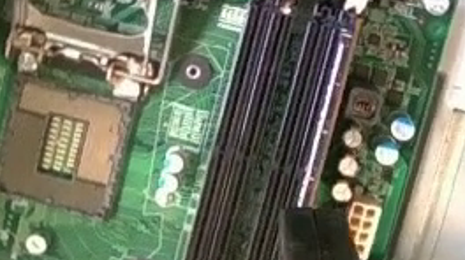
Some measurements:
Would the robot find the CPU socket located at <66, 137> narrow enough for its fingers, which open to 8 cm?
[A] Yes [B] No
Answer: A
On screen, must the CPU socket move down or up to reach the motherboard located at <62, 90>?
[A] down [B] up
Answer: B
